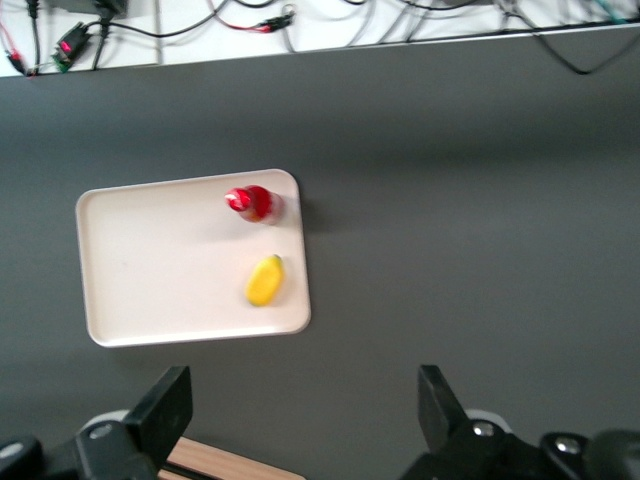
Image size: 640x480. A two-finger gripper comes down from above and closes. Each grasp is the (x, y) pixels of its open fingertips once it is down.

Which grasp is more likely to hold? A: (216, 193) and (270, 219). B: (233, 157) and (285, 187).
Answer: A

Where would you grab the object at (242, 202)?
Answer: [[243, 179], [252, 223]]

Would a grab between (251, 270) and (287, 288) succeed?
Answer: Yes

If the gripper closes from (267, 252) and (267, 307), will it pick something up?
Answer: Yes

